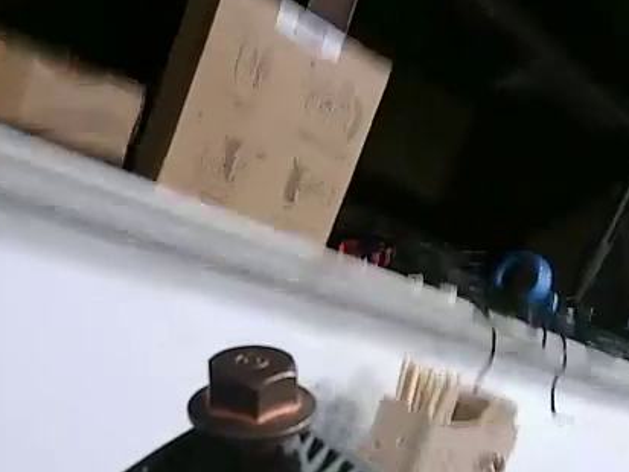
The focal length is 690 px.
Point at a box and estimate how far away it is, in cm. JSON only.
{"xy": [268, 98], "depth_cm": 54.1}
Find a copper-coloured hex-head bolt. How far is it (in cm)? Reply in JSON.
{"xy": [252, 399], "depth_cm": 11.5}
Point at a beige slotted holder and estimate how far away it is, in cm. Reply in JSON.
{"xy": [442, 437], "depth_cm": 57.8}
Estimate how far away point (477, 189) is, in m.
0.90
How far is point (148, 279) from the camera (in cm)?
51.8
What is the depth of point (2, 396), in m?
0.48
